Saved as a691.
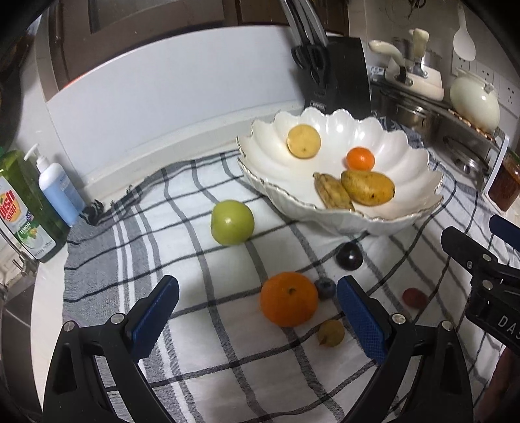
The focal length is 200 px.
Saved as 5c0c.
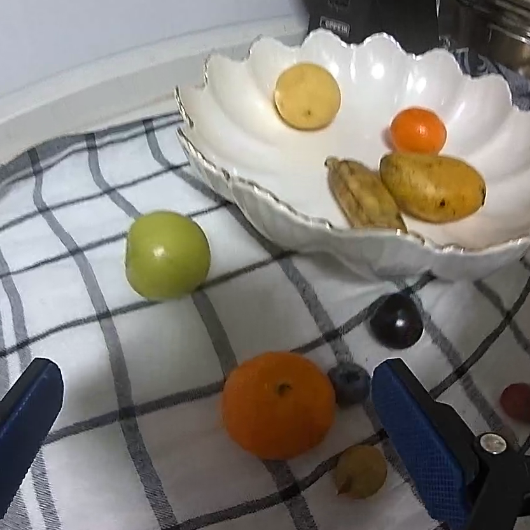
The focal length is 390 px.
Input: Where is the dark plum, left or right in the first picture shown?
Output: right
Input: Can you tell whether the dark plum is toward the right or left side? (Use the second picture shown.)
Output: right
